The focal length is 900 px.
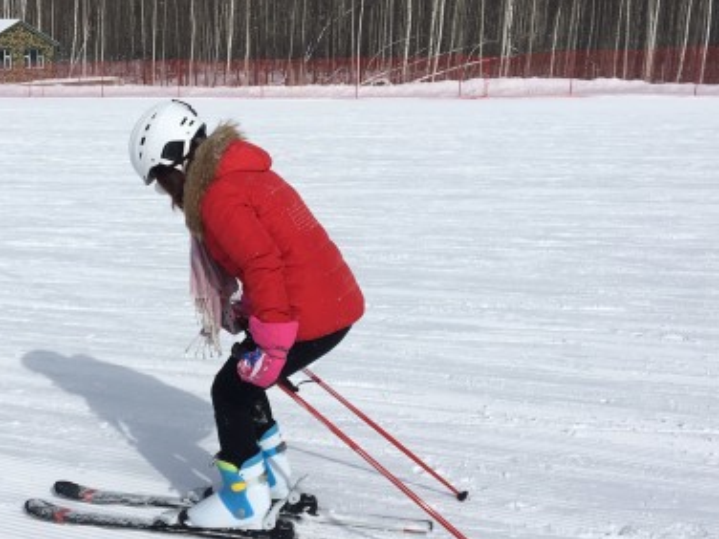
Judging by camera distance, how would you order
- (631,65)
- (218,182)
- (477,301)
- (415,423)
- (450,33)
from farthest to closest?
1. (450,33)
2. (631,65)
3. (477,301)
4. (415,423)
5. (218,182)

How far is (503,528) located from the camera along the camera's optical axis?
11.3 ft

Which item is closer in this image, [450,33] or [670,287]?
[670,287]

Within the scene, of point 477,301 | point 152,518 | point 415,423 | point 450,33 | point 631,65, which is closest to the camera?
point 152,518

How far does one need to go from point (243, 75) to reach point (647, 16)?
67.2ft

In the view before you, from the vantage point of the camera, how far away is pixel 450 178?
1196 centimetres

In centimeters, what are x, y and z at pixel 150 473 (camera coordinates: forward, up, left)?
(388, -89, 92)

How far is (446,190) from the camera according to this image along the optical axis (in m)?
11.1

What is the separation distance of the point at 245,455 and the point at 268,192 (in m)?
0.99

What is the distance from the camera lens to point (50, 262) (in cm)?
758

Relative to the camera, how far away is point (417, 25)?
1838 inches

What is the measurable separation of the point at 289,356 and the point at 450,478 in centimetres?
112

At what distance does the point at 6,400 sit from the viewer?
15.0 feet

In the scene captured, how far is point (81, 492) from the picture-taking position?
3527 millimetres

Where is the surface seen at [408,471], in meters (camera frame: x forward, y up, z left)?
(3.94, -0.87, -0.20)

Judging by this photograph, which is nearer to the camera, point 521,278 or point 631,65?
point 521,278

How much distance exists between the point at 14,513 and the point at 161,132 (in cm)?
164

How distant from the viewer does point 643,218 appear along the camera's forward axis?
9.47 meters

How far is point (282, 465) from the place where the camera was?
11.4 feet

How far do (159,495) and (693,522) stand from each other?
2046mm

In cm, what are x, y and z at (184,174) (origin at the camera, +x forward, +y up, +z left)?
(296, 31, 58)

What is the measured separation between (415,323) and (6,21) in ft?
145

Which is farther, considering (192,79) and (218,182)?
(192,79)
